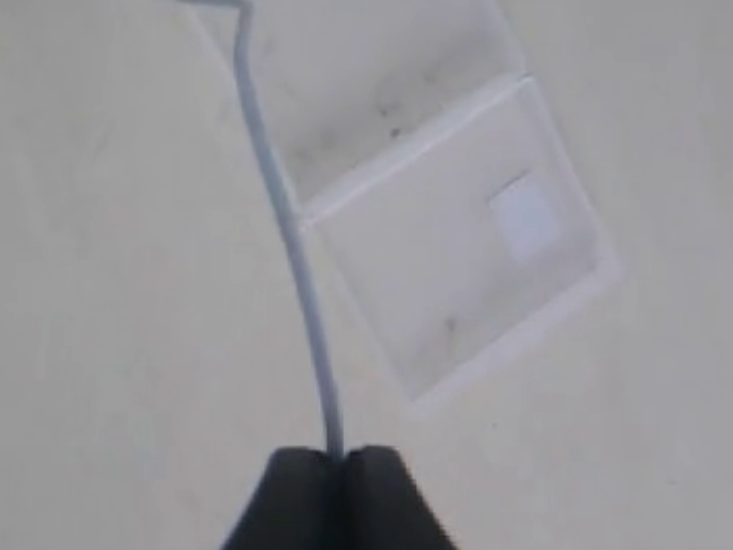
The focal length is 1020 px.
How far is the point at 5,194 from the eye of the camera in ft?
1.162

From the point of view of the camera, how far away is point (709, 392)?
47.2cm

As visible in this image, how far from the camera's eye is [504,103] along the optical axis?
0.419m

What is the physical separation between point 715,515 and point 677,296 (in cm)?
10.3

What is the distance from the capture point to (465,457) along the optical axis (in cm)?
43.0

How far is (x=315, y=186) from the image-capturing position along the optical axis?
394 mm

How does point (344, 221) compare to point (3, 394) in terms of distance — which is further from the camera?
point (344, 221)

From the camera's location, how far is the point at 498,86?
417 millimetres

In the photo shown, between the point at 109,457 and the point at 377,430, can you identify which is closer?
the point at 109,457

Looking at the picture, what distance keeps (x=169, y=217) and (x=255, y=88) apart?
5.8 centimetres

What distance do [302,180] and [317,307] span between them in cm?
5.0

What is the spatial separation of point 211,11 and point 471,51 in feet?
0.350

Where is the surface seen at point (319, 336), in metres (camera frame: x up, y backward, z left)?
(-0.024, -0.401, 0.018)

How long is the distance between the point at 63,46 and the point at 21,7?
0.019 meters

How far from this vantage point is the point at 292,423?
1.314ft

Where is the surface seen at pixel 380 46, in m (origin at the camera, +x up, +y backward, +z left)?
(0.089, -0.398, -0.005)

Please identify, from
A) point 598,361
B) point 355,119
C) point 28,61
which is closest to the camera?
point 28,61

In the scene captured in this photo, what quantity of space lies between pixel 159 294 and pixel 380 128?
4.22 inches

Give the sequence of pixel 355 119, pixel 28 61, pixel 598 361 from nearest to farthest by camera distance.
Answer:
pixel 28 61 → pixel 355 119 → pixel 598 361

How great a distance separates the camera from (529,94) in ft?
1.386

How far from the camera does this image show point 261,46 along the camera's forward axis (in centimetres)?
38.1

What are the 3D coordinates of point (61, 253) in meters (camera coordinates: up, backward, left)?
(0.008, -0.363, 0.109)
